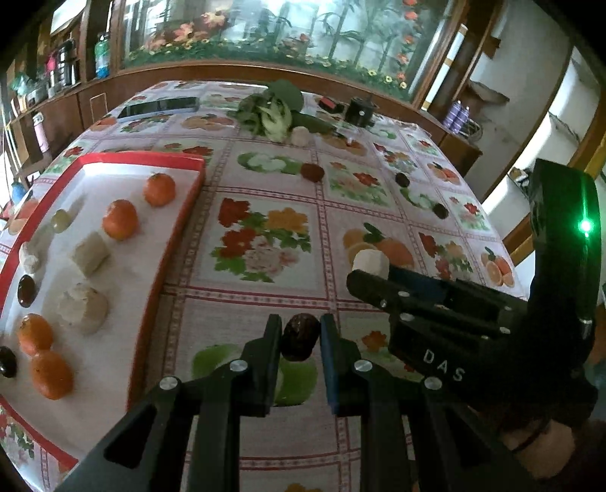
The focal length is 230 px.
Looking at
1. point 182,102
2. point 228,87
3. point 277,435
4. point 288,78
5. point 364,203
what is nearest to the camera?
point 277,435

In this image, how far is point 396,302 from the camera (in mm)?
117

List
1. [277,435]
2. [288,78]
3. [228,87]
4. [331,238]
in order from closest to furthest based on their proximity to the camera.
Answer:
1. [277,435]
2. [331,238]
3. [228,87]
4. [288,78]

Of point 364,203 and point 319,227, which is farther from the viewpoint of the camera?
point 364,203

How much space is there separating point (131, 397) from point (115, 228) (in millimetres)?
134

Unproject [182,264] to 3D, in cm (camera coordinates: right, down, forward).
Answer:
(-9.6, 0.3, 17.4)

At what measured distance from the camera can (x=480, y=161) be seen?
3.812 ft

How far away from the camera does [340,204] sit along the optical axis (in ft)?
0.87

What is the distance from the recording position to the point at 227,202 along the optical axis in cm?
22.4

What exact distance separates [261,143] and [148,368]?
0.31 m

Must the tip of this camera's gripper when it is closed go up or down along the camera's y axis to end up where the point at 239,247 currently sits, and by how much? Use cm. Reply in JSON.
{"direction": "up", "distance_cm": 4.6}

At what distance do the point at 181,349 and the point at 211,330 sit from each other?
0.087ft

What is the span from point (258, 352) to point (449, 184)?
0.49 metres

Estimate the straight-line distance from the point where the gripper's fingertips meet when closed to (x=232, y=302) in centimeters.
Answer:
6.3

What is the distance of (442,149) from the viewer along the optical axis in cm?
115.5

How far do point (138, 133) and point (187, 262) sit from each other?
285 millimetres

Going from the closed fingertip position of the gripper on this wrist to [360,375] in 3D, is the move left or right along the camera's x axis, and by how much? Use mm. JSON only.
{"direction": "right", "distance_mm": 21}

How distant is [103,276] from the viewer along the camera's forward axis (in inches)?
5.65

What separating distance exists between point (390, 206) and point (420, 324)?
238mm

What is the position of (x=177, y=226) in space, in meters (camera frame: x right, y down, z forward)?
(-0.094, -0.026, 0.161)

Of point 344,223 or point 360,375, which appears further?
point 344,223

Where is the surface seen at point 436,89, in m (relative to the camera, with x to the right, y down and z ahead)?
(0.913, -1.141, 1.032)

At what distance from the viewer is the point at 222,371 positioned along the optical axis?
0.07 m

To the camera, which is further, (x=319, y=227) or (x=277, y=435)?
(x=319, y=227)

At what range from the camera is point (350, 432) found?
0.13 m

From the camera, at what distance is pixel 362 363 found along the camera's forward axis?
7.9cm

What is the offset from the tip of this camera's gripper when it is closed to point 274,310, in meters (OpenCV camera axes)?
(-0.019, 0.003, 0.043)
